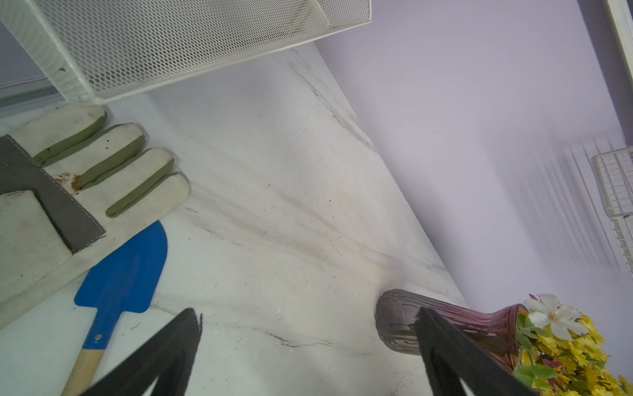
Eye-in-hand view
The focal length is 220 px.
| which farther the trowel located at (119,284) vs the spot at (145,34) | The trowel located at (119,284) |
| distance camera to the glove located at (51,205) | 21.8 cm |
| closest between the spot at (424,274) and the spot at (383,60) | The spot at (383,60) |
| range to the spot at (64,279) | 21.2 cm |
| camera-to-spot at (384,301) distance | 44.6 cm |
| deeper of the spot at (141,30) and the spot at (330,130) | The spot at (330,130) |
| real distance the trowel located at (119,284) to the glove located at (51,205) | 9.7 cm |
